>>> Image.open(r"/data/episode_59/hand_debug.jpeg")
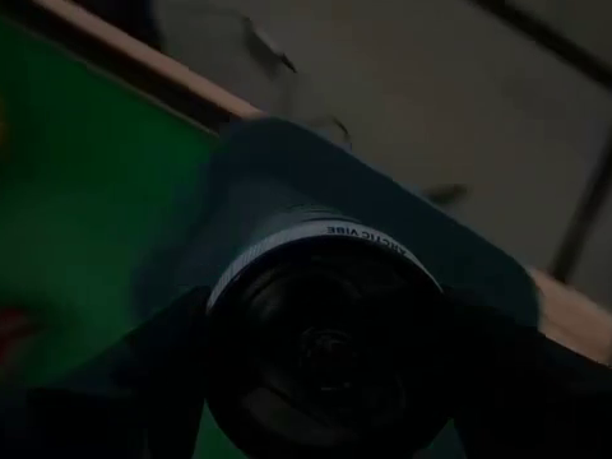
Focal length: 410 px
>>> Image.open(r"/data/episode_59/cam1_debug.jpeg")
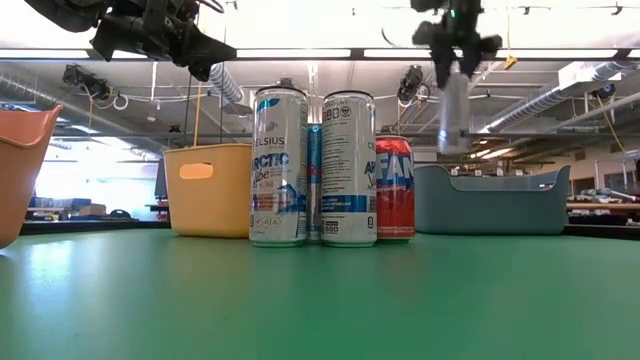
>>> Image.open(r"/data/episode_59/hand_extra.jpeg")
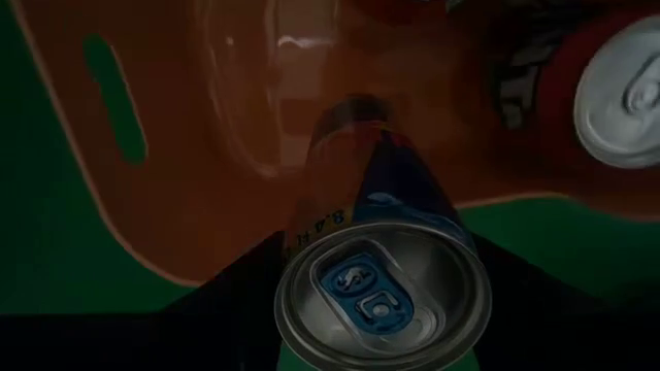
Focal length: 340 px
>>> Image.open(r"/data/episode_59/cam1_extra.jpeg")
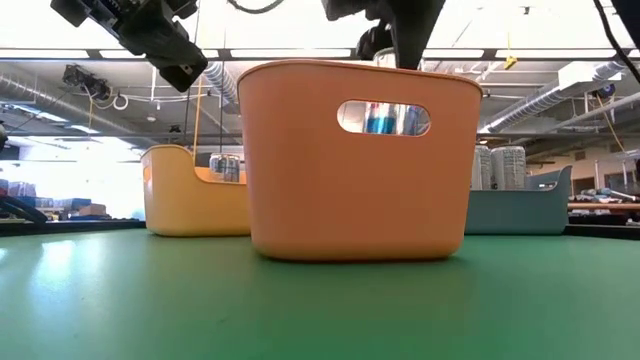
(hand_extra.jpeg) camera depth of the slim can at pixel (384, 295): 8.2 centimetres.
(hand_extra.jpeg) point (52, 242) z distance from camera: 29.2 centimetres.
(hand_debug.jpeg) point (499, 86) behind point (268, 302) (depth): 131.5 centimetres.
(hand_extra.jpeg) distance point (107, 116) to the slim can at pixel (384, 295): 15.6 centimetres.
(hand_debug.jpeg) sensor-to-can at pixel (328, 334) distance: 8.8 centimetres.
